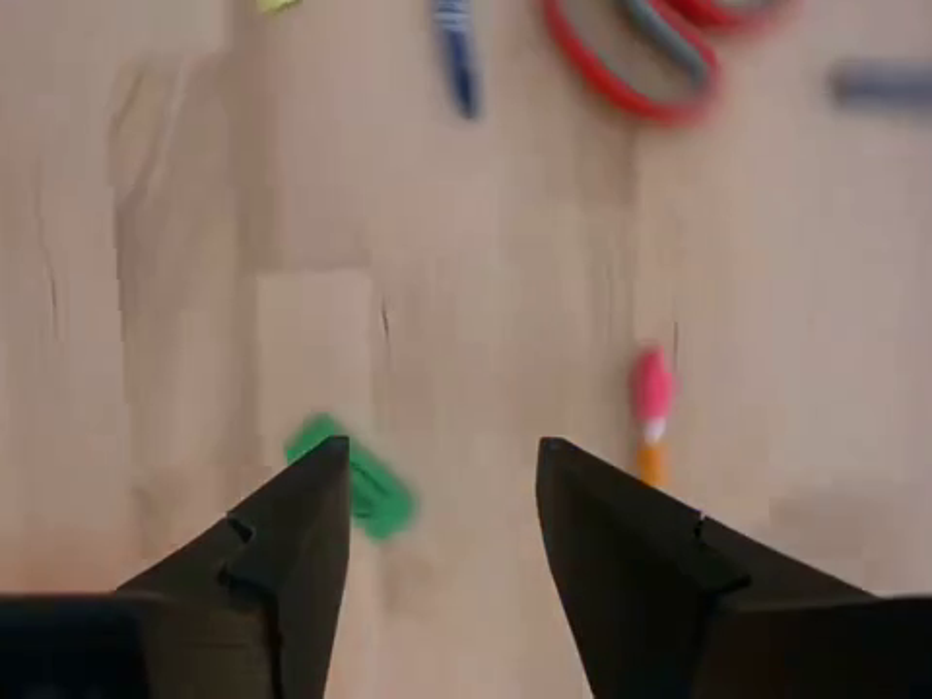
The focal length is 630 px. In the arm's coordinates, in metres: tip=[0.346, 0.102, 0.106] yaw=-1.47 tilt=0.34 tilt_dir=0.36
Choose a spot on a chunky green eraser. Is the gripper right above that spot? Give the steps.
Chunky green eraser: at (366, 484)
Going straight down, the gripper lands at: (450, 395)
Offset right in the image ≈ -0.029 m
Offset up in the image ≈ -0.031 m
Image right, in the arm's axes = (cos(yaw), sin(yaw)) = (cos(-1.47), sin(-1.47)) = (0.101, -0.995)
Image up, in the arm's axes = (-sin(yaw), cos(yaw)) = (0.995, 0.101)
Move = offset right * image right + offset up * image up = -0.029 * (0.101, -0.995) + (-0.031) * (0.995, 0.101) = (-0.034, 0.026) m
Target = tip + move = (0.346, 0.102) + (-0.034, 0.026) = (0.312, 0.128) m
Length of the move = sqrt((-0.034)^2 + 0.026^2) = 0.043 m
Lined up (within 0.02 m)? 0.043 >= 0.02, so no
